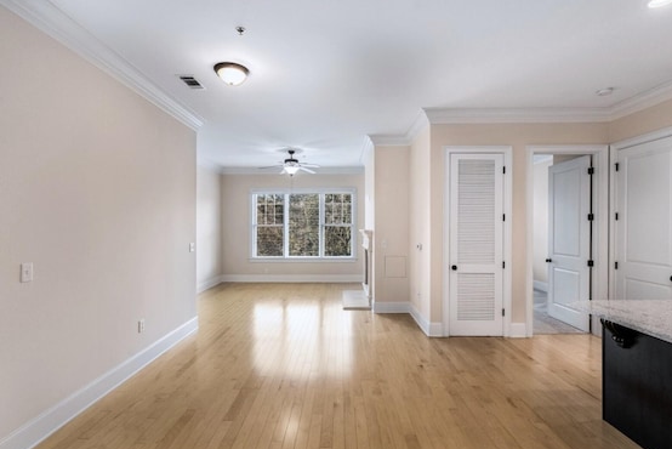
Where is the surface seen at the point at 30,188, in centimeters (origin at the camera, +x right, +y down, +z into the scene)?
(-196, -23, 222)

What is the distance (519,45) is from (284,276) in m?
7.07

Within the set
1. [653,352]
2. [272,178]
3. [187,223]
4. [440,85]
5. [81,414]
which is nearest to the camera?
[653,352]

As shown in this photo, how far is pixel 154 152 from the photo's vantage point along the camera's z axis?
3.75m

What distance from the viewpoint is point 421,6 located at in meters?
2.32

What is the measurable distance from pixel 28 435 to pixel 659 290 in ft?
18.4

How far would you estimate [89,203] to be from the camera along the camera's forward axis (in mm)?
2757

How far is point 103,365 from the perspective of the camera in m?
2.92

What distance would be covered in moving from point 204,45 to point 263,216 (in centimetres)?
635

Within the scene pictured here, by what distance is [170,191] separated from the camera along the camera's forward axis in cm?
407

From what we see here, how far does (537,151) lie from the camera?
446 centimetres

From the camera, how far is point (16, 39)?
7.00 ft

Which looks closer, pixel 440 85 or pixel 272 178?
pixel 440 85

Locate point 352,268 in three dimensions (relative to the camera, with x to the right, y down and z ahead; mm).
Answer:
(405, 1116, 8789)

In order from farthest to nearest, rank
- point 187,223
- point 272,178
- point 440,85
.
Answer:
point 272,178, point 187,223, point 440,85

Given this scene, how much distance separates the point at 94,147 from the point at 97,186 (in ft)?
1.03

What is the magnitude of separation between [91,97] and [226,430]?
9.05 feet

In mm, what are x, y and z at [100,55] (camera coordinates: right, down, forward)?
(-1907, -1365, 2818)

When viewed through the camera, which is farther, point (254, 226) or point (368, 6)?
point (254, 226)

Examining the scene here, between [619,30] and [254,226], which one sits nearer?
[619,30]

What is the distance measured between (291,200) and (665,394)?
768 cm

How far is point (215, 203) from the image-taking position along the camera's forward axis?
8.46 metres

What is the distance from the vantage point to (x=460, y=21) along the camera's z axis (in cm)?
250
